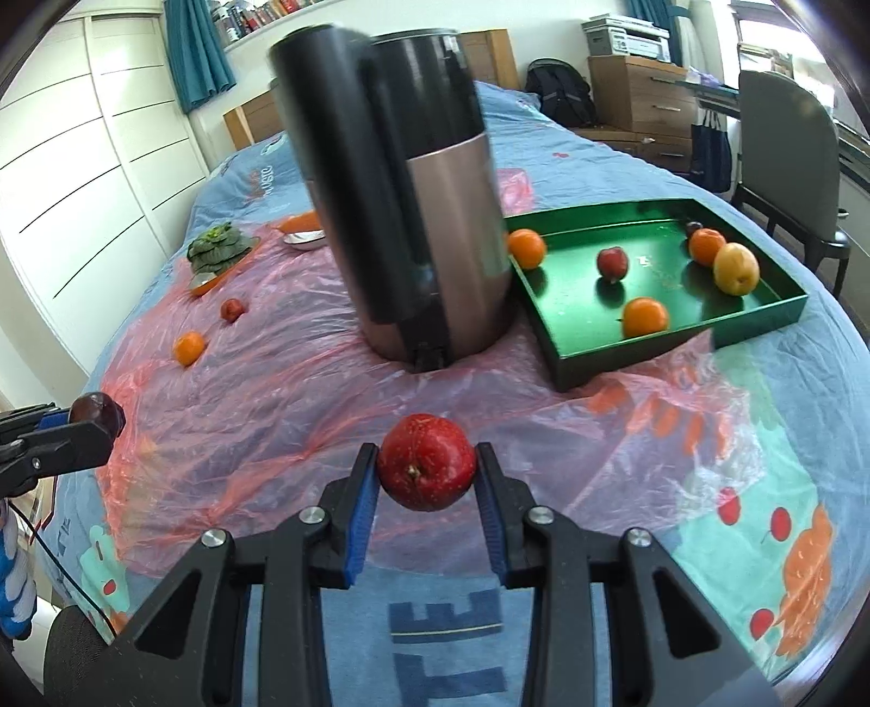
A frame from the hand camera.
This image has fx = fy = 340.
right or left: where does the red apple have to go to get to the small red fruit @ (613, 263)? Right
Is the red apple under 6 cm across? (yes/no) Yes
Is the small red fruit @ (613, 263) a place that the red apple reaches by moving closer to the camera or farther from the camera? Farther
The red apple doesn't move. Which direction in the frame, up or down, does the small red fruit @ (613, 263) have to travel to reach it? Down
